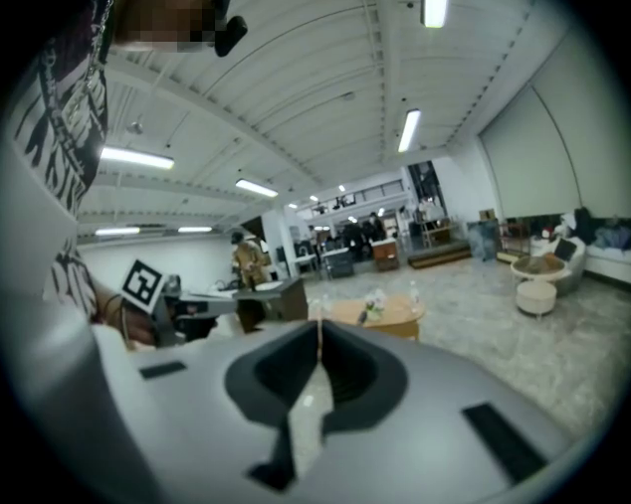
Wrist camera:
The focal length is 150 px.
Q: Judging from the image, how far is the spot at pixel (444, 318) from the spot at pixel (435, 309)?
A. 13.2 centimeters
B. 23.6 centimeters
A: B.
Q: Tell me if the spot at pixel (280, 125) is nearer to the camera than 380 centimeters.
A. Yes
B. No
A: A.
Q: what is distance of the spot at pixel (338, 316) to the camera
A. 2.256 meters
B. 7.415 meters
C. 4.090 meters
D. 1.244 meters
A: D.
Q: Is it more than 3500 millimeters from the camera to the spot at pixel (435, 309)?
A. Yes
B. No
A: B.
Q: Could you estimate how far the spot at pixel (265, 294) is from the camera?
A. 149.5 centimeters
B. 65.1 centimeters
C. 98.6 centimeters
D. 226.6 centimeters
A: A.
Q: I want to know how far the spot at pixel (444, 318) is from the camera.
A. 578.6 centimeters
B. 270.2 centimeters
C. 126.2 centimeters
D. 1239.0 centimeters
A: C.
